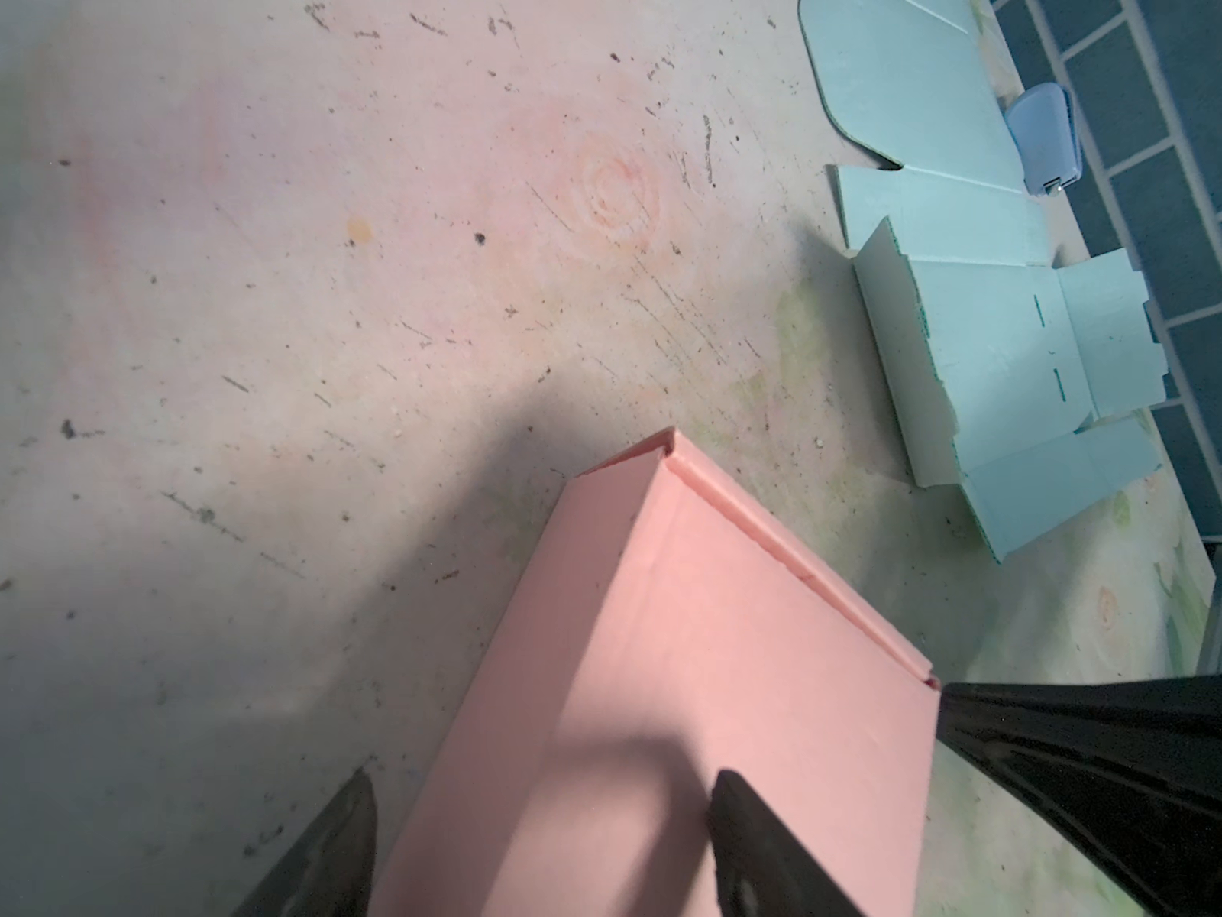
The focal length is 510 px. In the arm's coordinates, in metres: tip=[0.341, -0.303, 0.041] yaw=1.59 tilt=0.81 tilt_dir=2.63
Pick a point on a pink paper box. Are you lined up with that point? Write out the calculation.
Pink paper box: at (687, 651)
Where the gripper would land, going straight down: (533, 799)
Offset right in the image ≈ 0.027 m
Offset up in the image ≈ 0.023 m
Image right, in the arm's axes = (cos(yaw), sin(yaw)) = (cos(1.59), sin(1.59)) = (-0.019, 1.000)
Image up, in the arm's axes = (-sin(yaw), cos(yaw)) = (-1.000, -0.019)
Move = offset right · image right + offset up · image up = 0.027 · (-0.019, 1.000) + 0.023 · (-1.000, -0.019) = (-0.024, 0.027) m
New position = tip + move = (0.341, -0.303) + (-0.024, 0.027) = (0.317, -0.276) m
Length of the move = √((-0.024)² + 0.027²) = 0.036 m
Lined up (within 0.02 m)? 0.036 ≥ 0.02, so no
